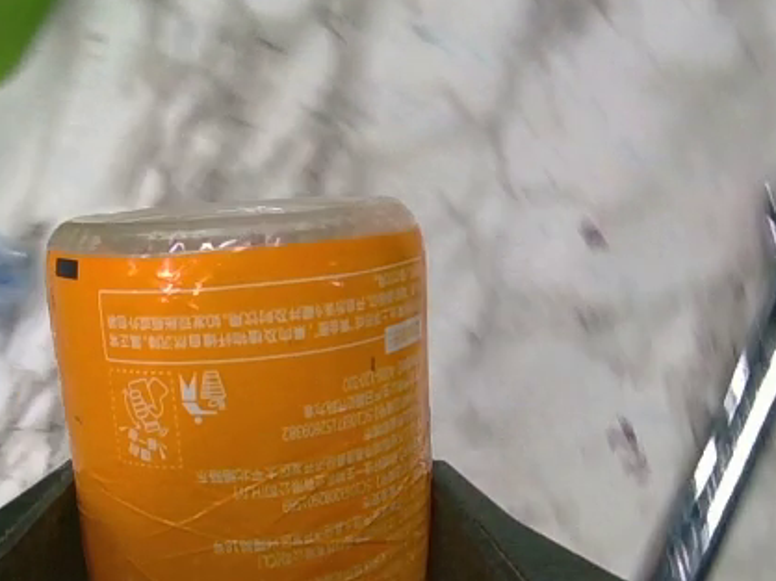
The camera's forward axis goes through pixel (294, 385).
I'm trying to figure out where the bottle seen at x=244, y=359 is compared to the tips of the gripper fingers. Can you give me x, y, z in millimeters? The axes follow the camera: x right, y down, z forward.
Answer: (0, -22, -51)
